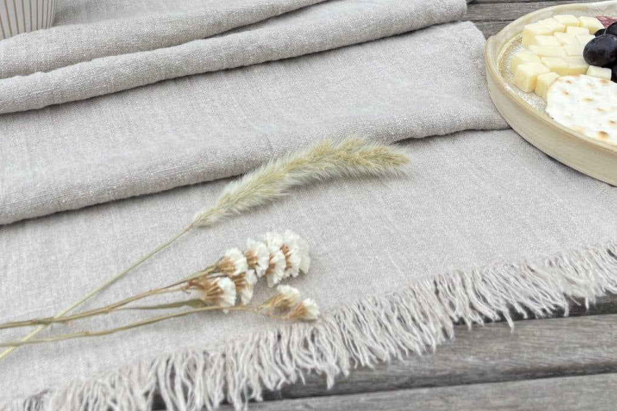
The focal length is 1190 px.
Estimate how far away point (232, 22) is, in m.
0.707
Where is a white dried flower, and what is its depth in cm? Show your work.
Pixel: (215, 290)
Edge pixels: (188, 282), (236, 297)
Span in pixels = √((236 − 188)² + (297 − 282)²) = 50 px
Actual span ≈ 2.2 cm
Distance from the camera = focal length × actual span / span in pixels = 1190 × 2.2 / 50 = 52.4 cm
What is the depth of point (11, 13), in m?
0.673
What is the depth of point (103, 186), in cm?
57.5
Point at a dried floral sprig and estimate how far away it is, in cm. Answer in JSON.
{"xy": [267, 308], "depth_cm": 51.5}
